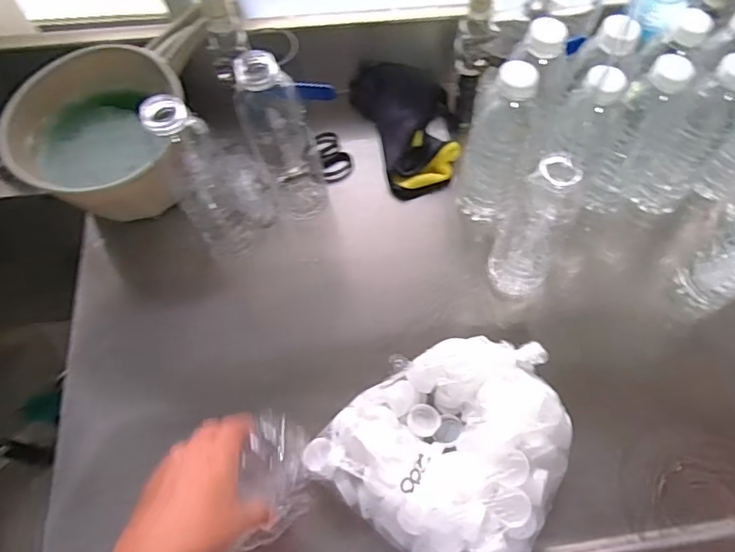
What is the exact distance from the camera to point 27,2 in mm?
705

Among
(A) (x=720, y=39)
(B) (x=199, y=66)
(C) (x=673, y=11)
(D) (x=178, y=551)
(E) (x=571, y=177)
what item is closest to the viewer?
(D) (x=178, y=551)

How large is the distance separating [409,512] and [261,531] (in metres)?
0.148

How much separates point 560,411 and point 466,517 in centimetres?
12.2

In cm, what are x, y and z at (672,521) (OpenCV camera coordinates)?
(29.0, 23.2, 47.0)

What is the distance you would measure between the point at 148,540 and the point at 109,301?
0.323 m

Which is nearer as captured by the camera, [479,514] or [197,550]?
[197,550]

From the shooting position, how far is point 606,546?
18.12 inches

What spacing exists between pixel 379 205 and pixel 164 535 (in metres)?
0.405

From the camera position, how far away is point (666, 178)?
0.569 metres

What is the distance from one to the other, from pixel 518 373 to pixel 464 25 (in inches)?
14.08

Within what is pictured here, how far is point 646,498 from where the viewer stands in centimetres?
48.0

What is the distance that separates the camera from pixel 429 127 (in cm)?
68.6

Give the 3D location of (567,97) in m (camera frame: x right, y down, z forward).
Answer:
(0.194, -0.170, 0.501)

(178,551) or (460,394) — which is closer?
(178,551)

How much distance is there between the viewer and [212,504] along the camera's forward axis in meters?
0.382

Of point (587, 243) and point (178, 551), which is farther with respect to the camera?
point (587, 243)

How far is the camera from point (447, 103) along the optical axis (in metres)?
0.675

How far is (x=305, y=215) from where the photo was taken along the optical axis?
635 millimetres

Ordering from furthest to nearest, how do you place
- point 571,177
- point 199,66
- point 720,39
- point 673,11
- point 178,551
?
point 199,66
point 673,11
point 720,39
point 571,177
point 178,551

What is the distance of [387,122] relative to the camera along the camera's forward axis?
0.666 meters

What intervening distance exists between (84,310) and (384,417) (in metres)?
0.338

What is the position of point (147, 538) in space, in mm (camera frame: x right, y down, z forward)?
(-135, 166, 348)
